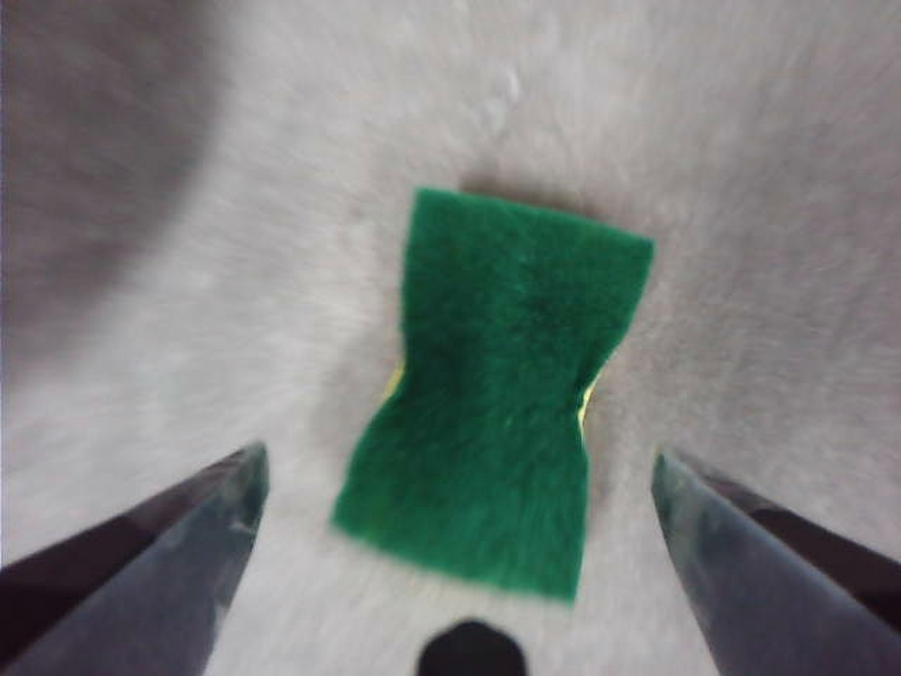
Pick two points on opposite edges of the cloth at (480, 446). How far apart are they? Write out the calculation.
True size ≈ 9.9 cm
Opposite edges: (448, 575), (540, 208)
Size in the image = sqrt((540 - 448)^2 + (575 - 208)^2) = 378 px
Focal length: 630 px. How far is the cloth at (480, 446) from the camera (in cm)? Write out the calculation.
Distance from the camera = focal length * true size / size in the image = 630 * 9.9 / 378 = 16.5 cm
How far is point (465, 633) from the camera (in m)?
0.194
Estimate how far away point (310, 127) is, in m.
0.209
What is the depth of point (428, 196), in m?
0.170
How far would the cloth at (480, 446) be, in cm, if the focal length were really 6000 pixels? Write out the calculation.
Distance from the camera = focal length * true size / size in the image = 6000 * 9.9 / 378 = 157.1 cm
